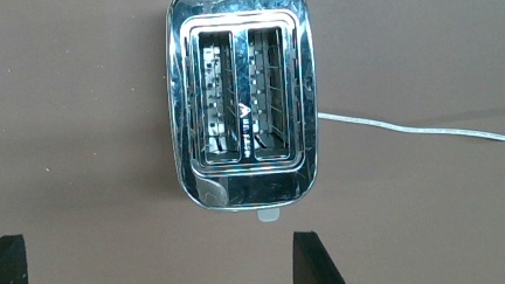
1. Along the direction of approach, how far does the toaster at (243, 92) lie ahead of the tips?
0.311 m
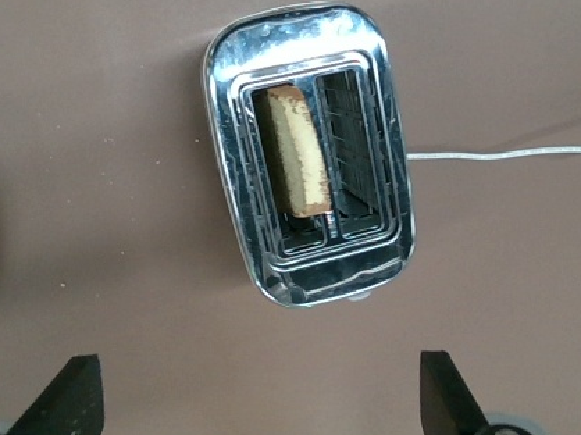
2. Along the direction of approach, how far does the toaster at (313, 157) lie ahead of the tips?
0.237 m
